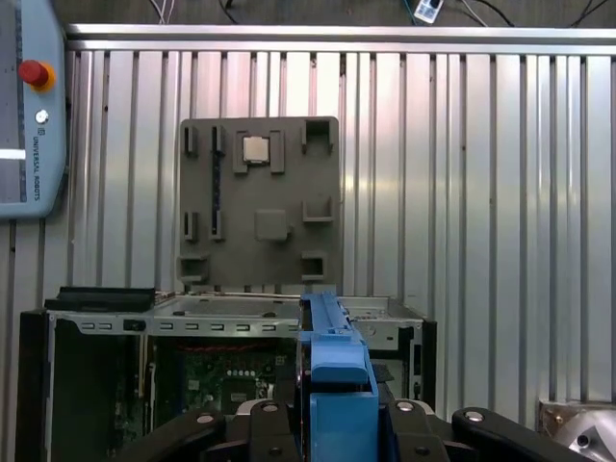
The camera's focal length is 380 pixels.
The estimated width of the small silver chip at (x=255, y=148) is 1.2 in.
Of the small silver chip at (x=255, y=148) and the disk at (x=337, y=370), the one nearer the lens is the disk.
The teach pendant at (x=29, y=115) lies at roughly 18.6 in from the camera.
